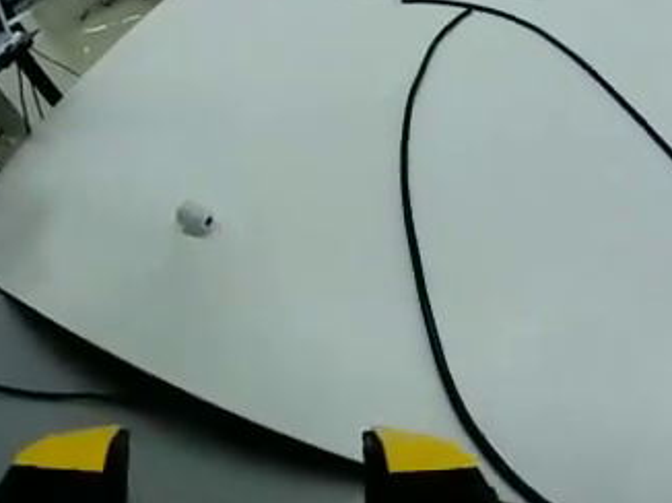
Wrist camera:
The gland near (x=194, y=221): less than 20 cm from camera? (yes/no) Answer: No
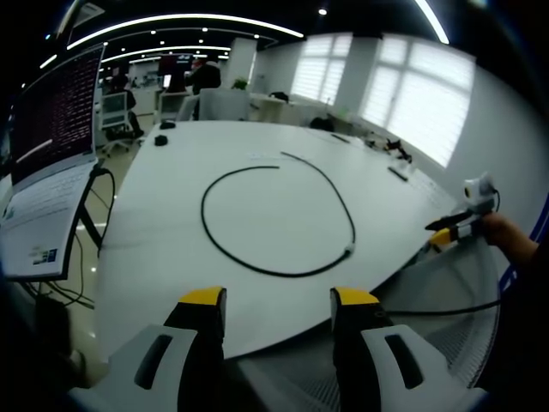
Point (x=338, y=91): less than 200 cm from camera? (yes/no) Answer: No
